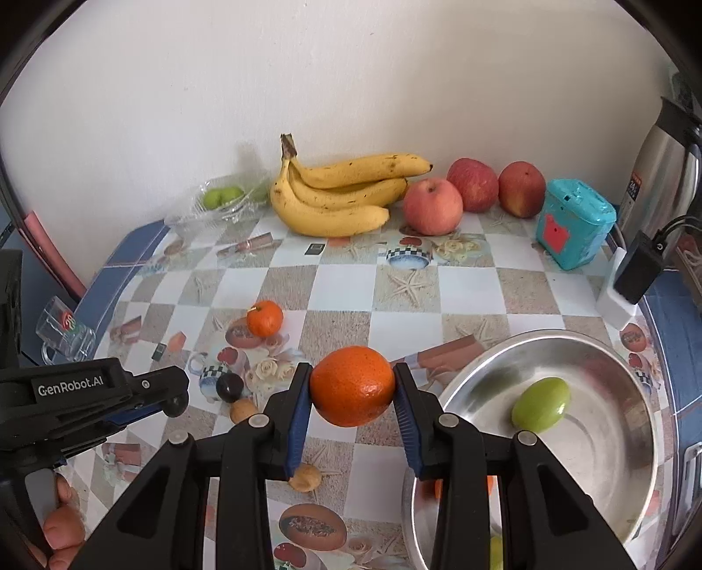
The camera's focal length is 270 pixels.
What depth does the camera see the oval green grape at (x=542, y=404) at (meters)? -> roughly 0.141 meters
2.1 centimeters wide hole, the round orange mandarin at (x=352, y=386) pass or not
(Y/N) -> N
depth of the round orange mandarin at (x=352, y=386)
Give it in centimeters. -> roughly 9.5 centimeters
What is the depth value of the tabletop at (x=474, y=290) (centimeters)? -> roughly 24.7 centimeters
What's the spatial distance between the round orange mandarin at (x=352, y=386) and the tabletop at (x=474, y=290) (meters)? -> roughly 0.199 meters
